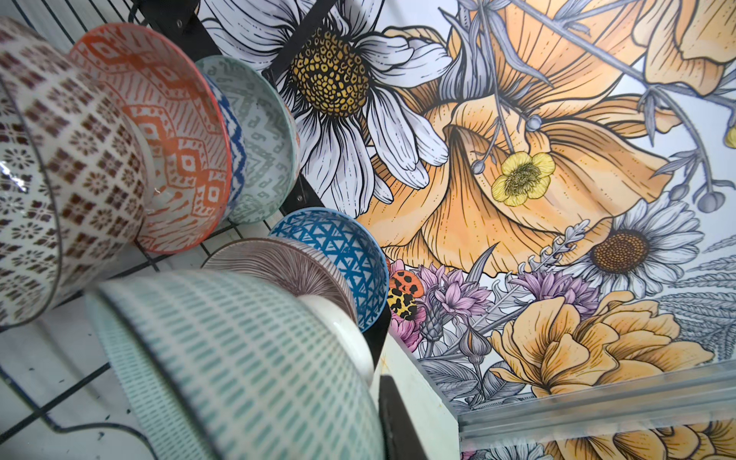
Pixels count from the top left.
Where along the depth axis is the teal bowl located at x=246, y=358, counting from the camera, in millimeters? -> approximately 50 mm
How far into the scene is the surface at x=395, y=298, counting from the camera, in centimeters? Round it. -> approximately 42 cm
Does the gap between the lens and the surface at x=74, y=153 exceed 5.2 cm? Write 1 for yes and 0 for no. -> 1
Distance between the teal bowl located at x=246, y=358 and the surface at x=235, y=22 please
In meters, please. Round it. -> approximately 0.39 m
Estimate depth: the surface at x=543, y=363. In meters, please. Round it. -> approximately 0.39 m
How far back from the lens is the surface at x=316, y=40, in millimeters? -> approximately 293 mm
